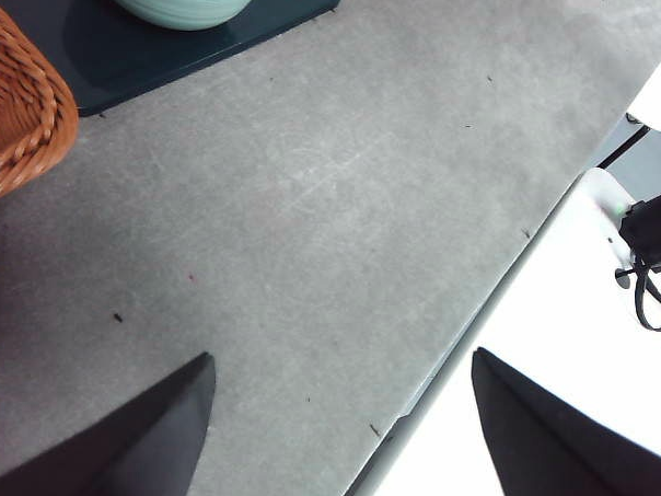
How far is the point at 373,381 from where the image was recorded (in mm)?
311

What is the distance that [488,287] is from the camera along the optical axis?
1.240 feet

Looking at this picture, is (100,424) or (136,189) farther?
(136,189)

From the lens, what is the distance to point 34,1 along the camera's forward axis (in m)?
0.298

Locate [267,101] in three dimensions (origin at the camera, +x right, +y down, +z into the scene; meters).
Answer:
(-0.044, -0.103, 0.352)

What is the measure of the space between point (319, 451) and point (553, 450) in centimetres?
22.1

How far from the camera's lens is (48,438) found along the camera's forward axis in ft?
0.762

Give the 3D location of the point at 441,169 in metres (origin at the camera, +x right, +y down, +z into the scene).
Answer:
(0.091, -0.064, 0.402)

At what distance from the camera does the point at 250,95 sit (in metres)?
0.347

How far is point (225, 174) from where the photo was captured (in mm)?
318

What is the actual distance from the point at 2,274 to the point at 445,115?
13.40 inches

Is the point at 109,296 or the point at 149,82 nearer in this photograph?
the point at 109,296

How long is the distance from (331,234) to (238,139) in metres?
0.088

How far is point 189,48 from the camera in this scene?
33.4 centimetres

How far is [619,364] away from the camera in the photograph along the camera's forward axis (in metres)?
0.408

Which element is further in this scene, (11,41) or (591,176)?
(591,176)

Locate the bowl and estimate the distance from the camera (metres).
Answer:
(178,9), 0.292 metres

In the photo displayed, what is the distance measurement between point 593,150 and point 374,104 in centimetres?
25.8
